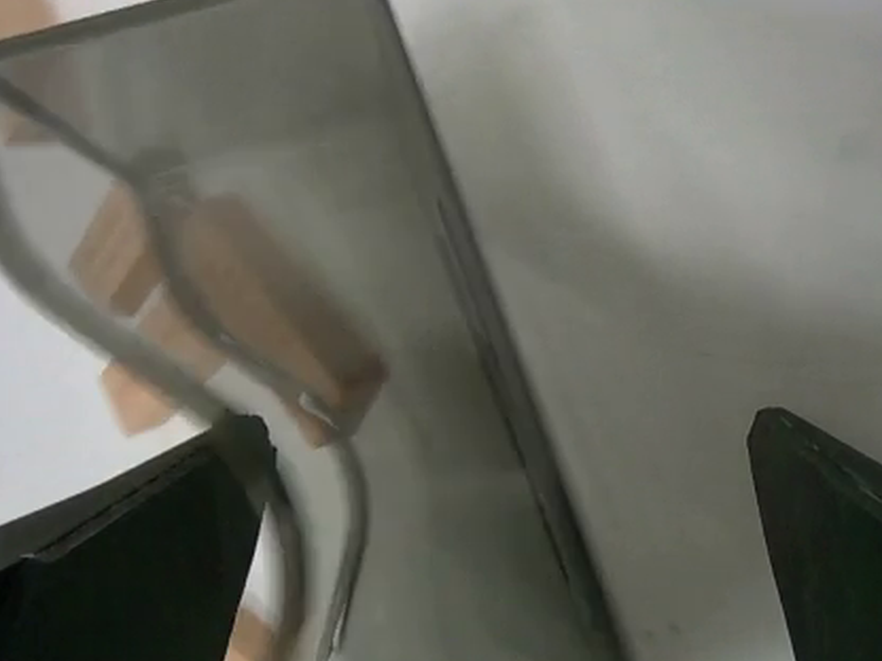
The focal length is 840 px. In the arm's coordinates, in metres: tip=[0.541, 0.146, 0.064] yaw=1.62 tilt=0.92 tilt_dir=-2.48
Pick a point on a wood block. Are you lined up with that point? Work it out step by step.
Wood block: pixel (253, 634)
Where the gripper would land, going straight down: (607, 392)
Error right in the image ≈ -0.126 m
Error up in the image ≈ -0.094 m
Image right, in the arm's axes = (cos(yaw), sin(yaw)) = (cos(1.62), sin(1.62)) = (-0.049, 0.999)
Image up, in the arm's axes = (-sin(yaw), cos(yaw)) = (-0.999, -0.049)
Move = error right × image right + error up × image up = -0.126 × (-0.049, 0.999) + (-0.094) × (-0.999, -0.049) = (0.100, -0.121) m
Target = tip + move = (0.541, 0.146) + (0.100, -0.121) = (0.641, 0.025) m
Length of the move = √(0.100² + (-0.121)²) = 0.157 m
Lined up (within 0.02 m)? 0.157 ≥ 0.02, so no
